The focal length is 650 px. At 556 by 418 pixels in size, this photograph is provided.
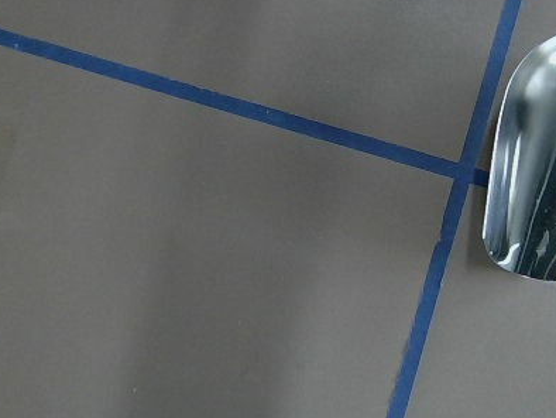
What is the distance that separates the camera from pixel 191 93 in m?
0.41

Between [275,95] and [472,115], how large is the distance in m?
0.12

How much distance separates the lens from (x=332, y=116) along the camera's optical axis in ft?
1.30

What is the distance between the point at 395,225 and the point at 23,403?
24.4cm

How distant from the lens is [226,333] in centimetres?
39.9

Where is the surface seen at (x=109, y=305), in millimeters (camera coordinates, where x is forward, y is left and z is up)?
(406, 100, -57)

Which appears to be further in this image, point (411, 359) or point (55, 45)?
point (55, 45)

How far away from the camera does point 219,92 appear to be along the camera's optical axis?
0.40 metres

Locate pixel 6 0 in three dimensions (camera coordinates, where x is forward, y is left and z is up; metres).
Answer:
(0.419, 0.169, 0.131)

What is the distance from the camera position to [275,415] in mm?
394

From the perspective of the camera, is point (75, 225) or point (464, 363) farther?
point (75, 225)

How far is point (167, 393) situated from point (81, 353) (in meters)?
0.06

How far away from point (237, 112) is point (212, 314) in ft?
0.40

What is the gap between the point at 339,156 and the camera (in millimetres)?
396

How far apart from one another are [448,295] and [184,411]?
17.0cm

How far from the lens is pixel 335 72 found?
0.40 meters

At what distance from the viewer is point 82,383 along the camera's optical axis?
40.5 centimetres

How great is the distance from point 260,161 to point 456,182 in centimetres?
12.0

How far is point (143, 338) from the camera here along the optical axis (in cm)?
40.3

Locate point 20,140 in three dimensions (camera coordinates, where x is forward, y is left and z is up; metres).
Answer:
(0.414, 0.156, 0.042)
